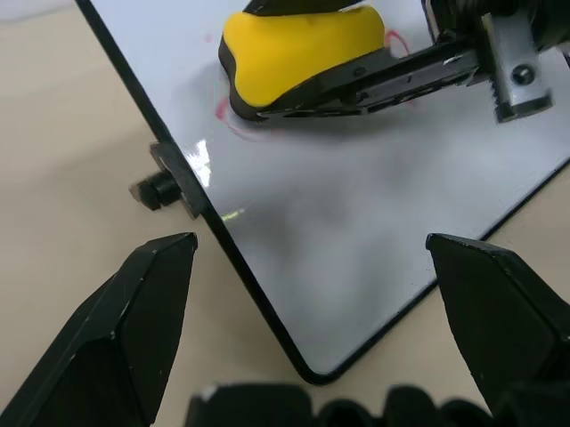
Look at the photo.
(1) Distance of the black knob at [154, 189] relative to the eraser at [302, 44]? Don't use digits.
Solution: Three inches.
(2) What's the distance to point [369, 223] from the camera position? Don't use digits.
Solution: Six inches.
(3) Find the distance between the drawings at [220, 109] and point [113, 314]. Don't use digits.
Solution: Four inches.
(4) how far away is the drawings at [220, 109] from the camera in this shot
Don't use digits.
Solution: Six inches.
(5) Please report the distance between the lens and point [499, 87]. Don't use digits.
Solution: Five inches.
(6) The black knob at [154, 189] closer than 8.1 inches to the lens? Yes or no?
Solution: Yes.
